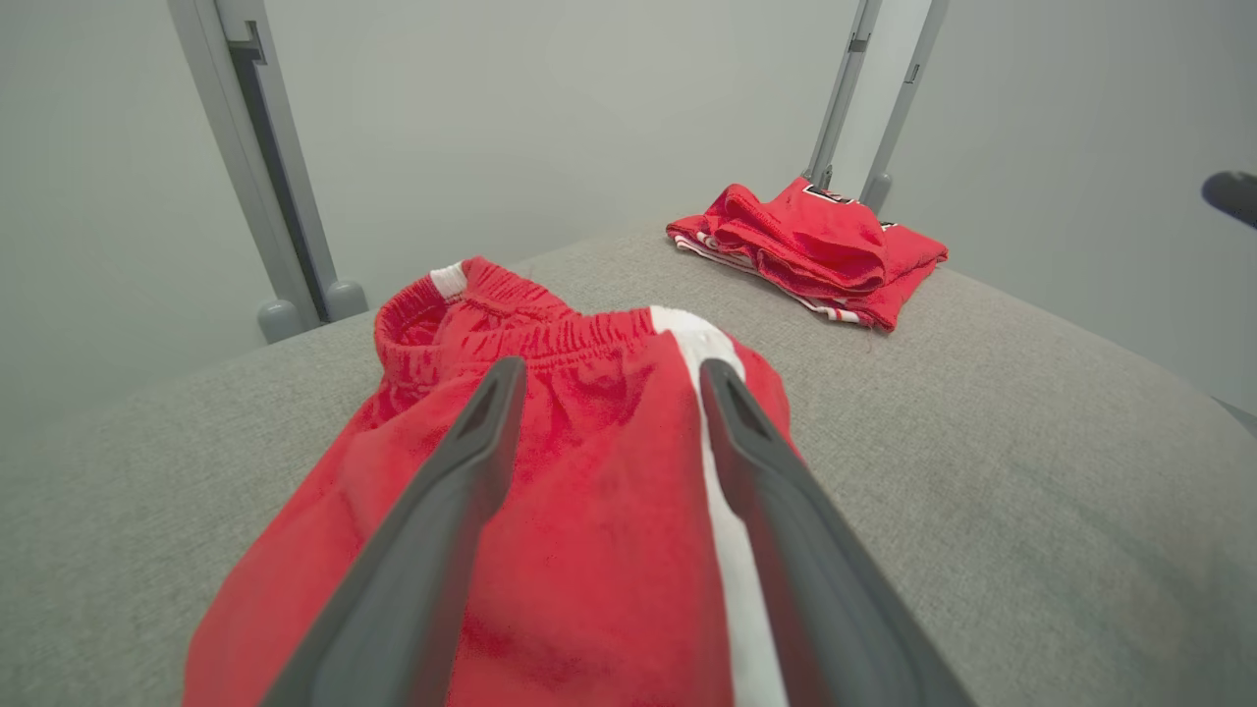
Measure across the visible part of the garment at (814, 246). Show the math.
True size ≈ 17.0 cm
Edges: (716, 199), (912, 293)
Size in pixels = sqrt((912 - 716)^2 + (293 - 199)^2) = 217 px
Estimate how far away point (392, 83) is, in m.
0.490
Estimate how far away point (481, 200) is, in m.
0.624
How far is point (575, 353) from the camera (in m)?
0.152
